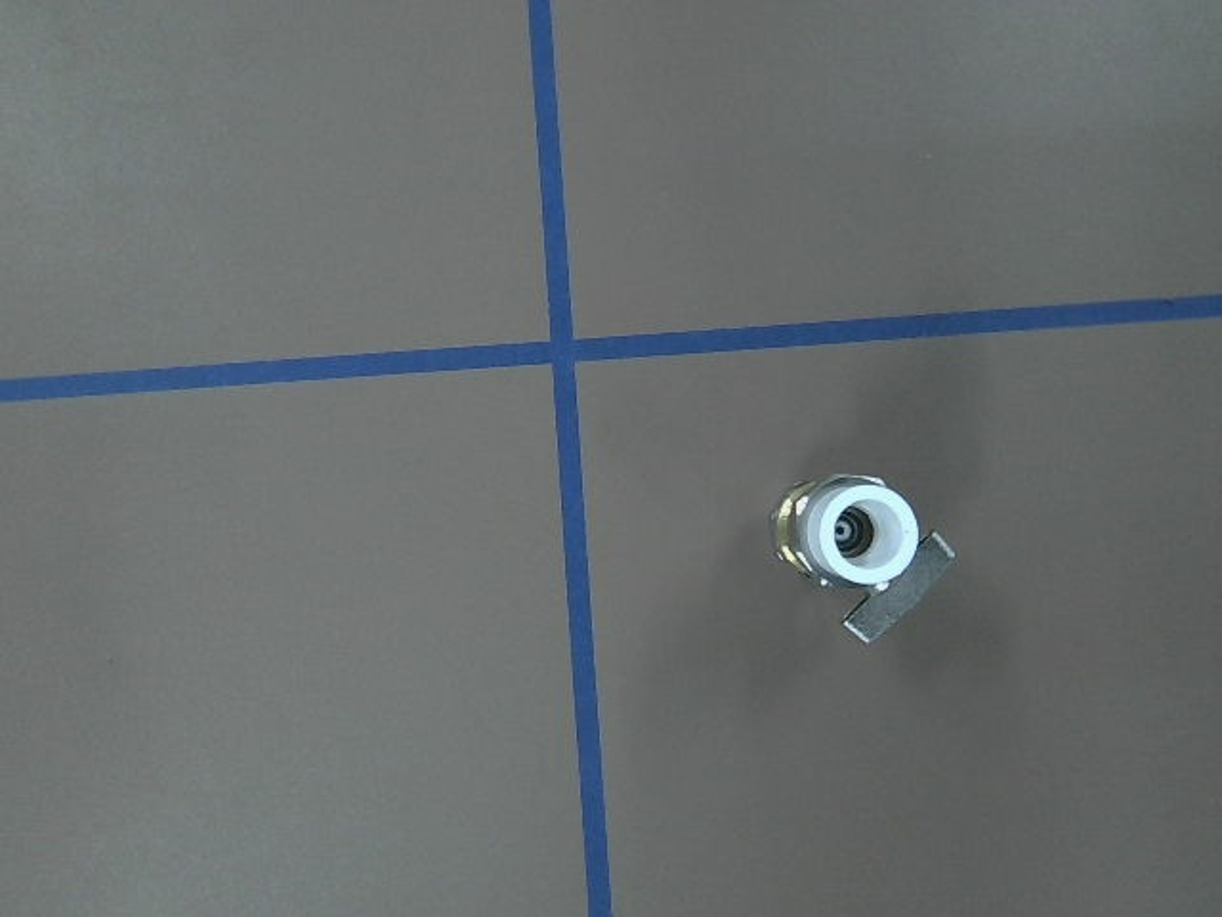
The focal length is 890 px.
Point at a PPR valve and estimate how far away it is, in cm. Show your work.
Pixel: (854, 553)
Edges: (816, 582), (903, 497)
Size in pixels = √((903 − 816)² + (582 − 497)²) = 122 px
True size ≈ 4.2 cm
Distance from the camera = focal length × true size ÷ size in pixels = 890 × 4.2 ÷ 122 = 30.6 cm
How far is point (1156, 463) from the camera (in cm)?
39.0
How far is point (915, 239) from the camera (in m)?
0.393
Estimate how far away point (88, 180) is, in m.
0.395
